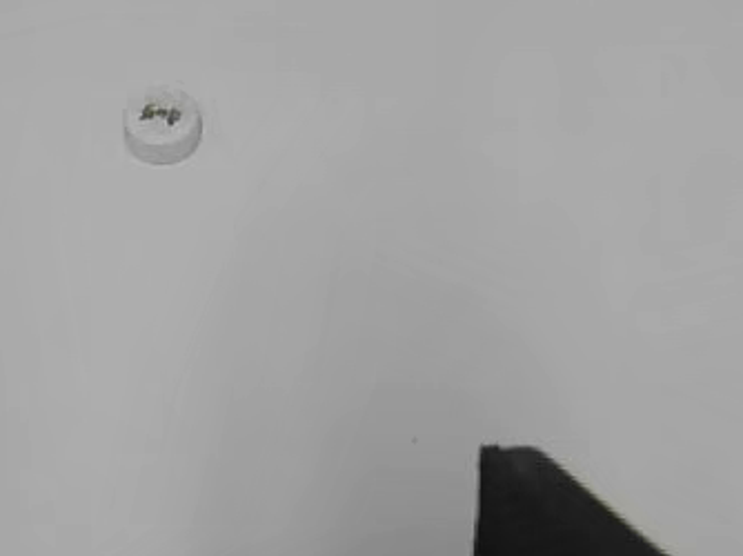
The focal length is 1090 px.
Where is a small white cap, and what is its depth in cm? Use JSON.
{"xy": [161, 118], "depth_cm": 43.2}
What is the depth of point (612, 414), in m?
0.383
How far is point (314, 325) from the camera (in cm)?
39.7
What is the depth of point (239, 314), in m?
0.398
